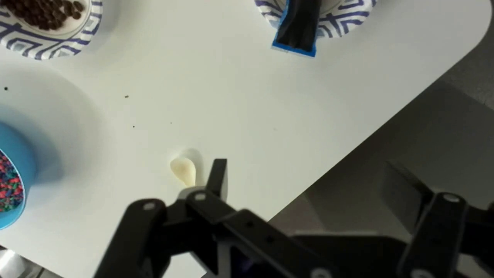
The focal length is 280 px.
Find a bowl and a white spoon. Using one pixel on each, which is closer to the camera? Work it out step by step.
Bowl: pixel (41, 44), depth: about 32.5 cm
White spoon: pixel (182, 166), depth: about 41.6 cm
Compare the depths: 32.5 < 41.6
Closer to the camera: bowl
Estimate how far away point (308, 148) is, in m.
0.41
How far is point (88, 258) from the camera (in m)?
0.50
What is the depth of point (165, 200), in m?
0.45
